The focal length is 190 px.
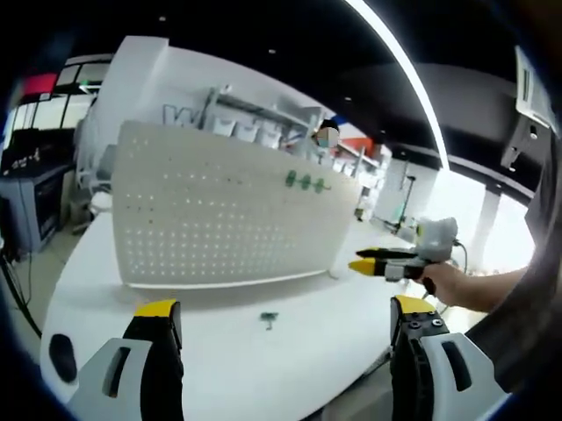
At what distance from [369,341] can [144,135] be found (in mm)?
683

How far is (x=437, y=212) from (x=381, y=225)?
3.389m

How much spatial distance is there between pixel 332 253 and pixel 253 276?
32.2cm

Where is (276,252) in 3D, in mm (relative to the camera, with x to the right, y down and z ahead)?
(-21, 106, 520)

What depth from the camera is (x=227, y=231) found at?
16.36 inches

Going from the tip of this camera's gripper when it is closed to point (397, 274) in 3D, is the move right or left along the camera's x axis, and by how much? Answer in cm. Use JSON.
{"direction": "right", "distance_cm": 18.8}

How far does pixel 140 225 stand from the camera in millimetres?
298

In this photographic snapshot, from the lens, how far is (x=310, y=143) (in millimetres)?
1727

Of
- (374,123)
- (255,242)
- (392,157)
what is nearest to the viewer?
(255,242)

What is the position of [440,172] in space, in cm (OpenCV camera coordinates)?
(451.6, -121.4, 385.9)

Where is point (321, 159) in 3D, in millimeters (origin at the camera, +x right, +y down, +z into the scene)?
(387, -559, 1803)

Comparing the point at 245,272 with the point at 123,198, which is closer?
the point at 123,198

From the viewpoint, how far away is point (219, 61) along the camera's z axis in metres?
1.983

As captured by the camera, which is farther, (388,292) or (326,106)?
(326,106)

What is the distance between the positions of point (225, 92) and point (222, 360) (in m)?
2.381

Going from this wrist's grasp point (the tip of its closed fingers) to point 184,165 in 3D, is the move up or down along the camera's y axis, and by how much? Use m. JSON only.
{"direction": "up", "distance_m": 0.144}

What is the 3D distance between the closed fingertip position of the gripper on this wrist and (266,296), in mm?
396

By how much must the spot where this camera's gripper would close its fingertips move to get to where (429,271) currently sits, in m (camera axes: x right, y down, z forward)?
(0.235, 0.040, 0.095)

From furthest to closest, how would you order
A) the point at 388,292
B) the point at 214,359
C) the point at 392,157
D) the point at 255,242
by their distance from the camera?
the point at 392,157 → the point at 388,292 → the point at 255,242 → the point at 214,359

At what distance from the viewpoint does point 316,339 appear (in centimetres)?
36.1

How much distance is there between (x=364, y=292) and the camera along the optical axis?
1.995ft

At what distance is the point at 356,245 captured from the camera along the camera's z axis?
112.7 cm

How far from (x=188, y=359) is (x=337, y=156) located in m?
4.008

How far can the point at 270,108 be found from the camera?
7.341 ft

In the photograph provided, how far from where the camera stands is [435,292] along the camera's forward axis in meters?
0.220

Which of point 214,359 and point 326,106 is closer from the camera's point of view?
point 214,359

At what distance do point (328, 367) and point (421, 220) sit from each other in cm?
33.9
